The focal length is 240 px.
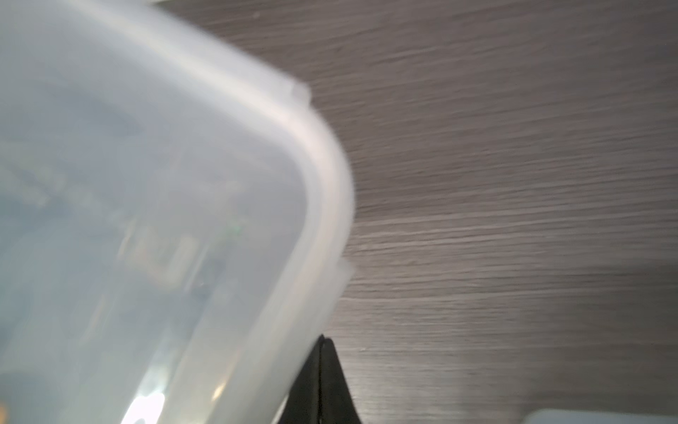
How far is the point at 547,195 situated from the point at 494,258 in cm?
4.6

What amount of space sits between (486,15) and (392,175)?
106 mm

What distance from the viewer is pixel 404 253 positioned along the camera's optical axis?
0.151 m

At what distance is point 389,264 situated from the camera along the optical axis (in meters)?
0.153

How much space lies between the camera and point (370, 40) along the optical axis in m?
0.154

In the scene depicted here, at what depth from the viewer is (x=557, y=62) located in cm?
14.0

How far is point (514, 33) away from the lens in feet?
0.469

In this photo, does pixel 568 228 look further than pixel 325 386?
Yes

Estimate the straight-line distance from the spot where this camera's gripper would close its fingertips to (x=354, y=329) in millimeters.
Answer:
67

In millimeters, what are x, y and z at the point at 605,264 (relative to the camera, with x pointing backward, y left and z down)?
(-137, -161, 27)

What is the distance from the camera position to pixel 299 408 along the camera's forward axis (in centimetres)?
6.1

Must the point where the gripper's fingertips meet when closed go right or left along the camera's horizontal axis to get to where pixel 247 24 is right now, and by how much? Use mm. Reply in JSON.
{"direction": "left", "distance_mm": 54}

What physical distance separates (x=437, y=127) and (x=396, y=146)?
0.090 ft

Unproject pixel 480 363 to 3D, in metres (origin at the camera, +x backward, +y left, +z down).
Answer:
(-0.146, -0.095, 0.086)

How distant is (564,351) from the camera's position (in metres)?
0.140

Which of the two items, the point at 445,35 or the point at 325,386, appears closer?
the point at 325,386

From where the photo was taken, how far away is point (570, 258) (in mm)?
139

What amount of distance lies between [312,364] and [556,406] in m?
0.167

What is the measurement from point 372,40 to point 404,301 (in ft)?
0.519

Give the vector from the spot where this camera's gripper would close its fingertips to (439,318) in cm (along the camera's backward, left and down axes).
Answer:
(-5.4, -7.0, 1.1)

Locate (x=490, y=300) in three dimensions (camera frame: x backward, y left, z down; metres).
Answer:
(-0.145, -0.100, 0.049)

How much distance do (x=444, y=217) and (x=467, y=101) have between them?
0.224 feet

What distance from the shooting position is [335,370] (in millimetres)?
74

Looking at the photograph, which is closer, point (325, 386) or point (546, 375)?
point (325, 386)

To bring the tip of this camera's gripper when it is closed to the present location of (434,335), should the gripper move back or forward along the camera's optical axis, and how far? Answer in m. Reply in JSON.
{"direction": "forward", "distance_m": 0.055}
